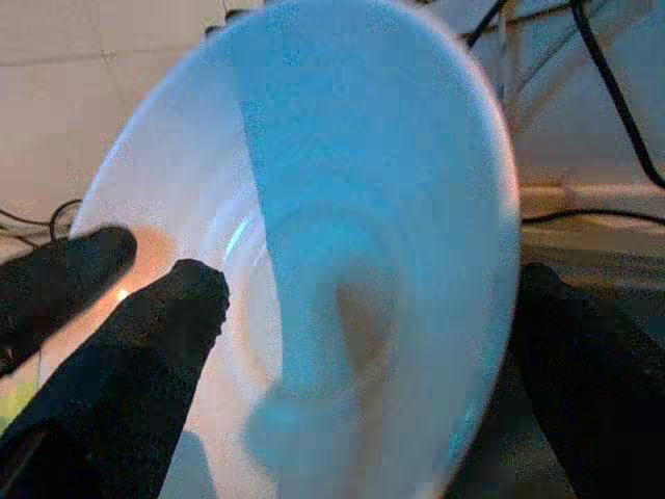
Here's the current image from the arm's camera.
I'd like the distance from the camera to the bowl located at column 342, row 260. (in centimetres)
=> approximately 14.7 cm
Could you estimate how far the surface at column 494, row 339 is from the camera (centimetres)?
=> approximately 6.5 cm
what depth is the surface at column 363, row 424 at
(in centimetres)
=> approximately 12.2 cm
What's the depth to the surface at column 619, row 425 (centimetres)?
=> approximately 6.3 cm
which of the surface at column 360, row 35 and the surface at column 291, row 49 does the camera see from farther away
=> the surface at column 291, row 49
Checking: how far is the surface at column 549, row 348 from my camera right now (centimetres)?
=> approximately 7.9 cm
